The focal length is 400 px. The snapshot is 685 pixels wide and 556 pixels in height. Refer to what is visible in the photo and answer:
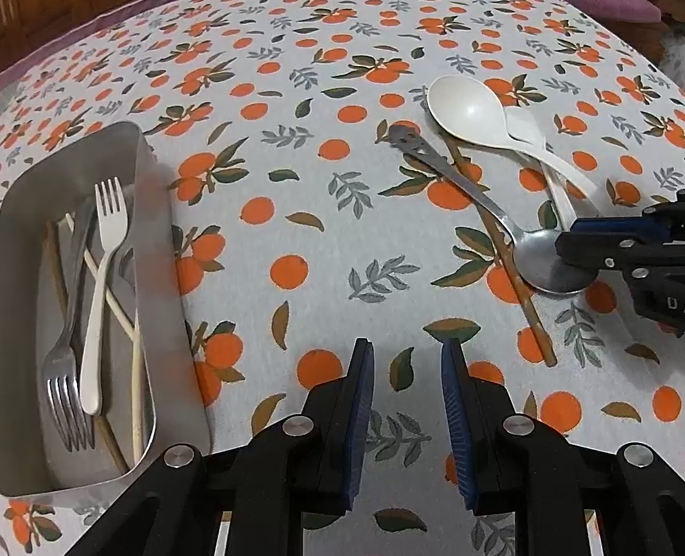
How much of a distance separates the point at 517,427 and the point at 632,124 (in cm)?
32.8

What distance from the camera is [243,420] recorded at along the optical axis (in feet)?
0.576

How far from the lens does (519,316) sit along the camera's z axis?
18.8cm

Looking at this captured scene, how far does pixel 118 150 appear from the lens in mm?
226

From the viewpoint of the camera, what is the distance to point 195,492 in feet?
0.220

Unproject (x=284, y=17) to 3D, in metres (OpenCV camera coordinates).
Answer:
(-0.079, -0.294, 0.380)

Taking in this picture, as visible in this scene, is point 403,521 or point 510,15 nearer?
point 403,521

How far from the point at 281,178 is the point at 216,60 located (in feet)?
0.663

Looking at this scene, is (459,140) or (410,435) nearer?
(410,435)

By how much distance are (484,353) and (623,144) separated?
0.729ft

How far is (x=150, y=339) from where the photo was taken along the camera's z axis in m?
0.146

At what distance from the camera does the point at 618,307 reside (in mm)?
182

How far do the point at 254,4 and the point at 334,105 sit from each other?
0.919ft

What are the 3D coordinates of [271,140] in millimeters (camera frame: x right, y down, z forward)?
(-53, -96, 267)

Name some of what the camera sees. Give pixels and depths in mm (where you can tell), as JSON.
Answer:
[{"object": "metal tray", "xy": [5, 266]}, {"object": "large white spoon", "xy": [474, 115], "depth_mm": 247}]

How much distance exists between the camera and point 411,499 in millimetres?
151

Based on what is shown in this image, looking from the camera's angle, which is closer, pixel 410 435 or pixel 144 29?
pixel 410 435

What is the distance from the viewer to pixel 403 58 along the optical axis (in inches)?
12.33
